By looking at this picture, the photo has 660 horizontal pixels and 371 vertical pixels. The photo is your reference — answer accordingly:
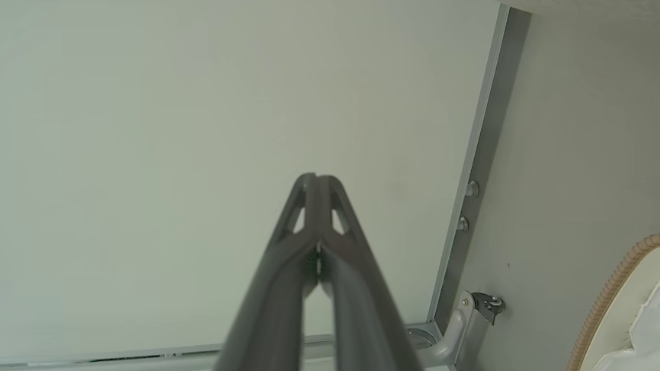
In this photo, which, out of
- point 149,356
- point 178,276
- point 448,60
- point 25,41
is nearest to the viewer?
point 25,41

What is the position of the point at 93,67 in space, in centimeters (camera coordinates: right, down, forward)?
(-40.3, -20.2, 61.4)

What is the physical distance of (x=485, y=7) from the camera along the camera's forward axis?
0.68 metres

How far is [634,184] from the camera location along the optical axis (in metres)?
0.56

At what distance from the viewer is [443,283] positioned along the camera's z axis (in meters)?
1.12

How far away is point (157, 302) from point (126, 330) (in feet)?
0.45

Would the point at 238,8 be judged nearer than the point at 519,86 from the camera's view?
Yes

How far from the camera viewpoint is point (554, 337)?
2.403ft

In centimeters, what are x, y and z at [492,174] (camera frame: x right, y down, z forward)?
(37.8, -2.6, 90.4)

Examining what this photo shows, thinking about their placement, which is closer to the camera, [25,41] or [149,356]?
[25,41]

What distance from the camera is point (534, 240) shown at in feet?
2.54

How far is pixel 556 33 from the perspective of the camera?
685mm

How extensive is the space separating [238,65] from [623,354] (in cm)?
68.3

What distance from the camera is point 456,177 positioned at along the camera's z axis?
86.9cm

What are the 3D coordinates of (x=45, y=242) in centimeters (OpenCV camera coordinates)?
(-61.5, 12.3, 77.1)

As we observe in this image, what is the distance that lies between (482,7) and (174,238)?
2.516ft

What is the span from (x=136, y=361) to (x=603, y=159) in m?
1.11

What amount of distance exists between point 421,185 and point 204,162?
1.554 feet

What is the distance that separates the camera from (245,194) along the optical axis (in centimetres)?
79.6

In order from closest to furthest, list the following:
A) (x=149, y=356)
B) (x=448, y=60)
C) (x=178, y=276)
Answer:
(x=448, y=60)
(x=178, y=276)
(x=149, y=356)

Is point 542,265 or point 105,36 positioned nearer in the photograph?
point 105,36

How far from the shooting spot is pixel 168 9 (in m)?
0.59

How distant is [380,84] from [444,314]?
0.73 m
